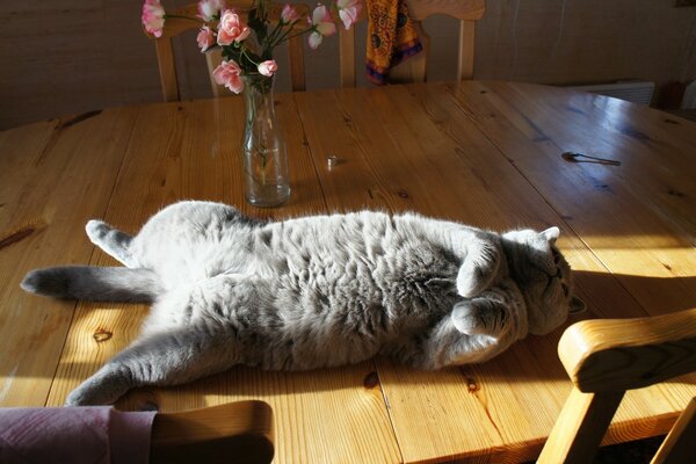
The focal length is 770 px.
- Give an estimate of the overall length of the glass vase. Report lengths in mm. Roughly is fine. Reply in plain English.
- The object referred to as the glass vase is roughly 193 millimeters long.
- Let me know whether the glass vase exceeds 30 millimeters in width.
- yes
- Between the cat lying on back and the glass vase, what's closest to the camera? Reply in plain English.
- When the cat lying on back and the glass vase are compared by distance to the camera, the closer is the cat lying on back.
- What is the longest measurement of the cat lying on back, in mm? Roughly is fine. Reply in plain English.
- The span of the cat lying on back along its longest direction is 641 millimeters.
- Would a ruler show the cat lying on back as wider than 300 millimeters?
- no
